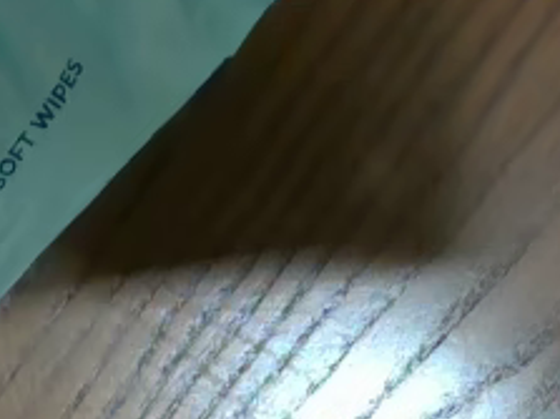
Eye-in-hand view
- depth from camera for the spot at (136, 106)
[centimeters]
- 10.5 centimeters.
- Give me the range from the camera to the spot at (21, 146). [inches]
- 3.8 inches.
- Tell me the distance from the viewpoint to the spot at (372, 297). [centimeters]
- 13.6 centimeters.
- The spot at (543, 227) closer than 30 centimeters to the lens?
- Yes.
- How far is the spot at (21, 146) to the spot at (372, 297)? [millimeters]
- 64 millimeters.
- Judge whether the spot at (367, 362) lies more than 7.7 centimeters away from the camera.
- Yes.
